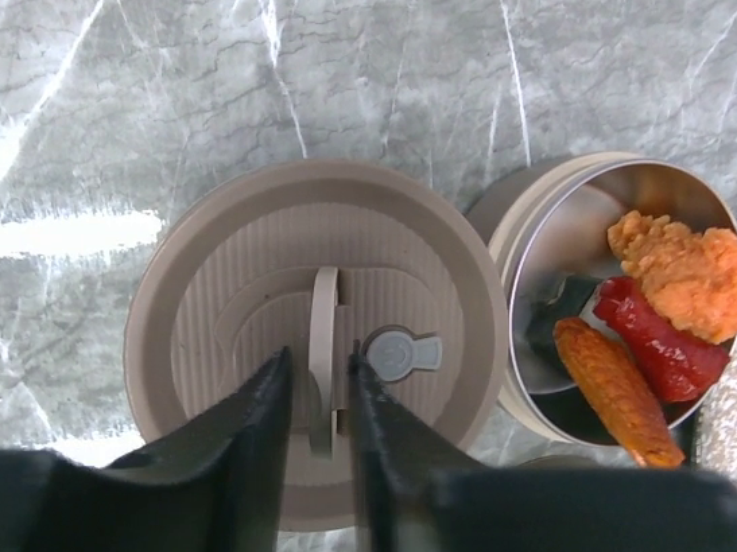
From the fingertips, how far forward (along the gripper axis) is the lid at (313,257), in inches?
1.0 in
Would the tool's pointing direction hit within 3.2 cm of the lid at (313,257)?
yes
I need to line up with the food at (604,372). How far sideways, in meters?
0.104 m to the right
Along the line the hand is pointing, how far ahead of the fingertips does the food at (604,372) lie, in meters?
0.024 m
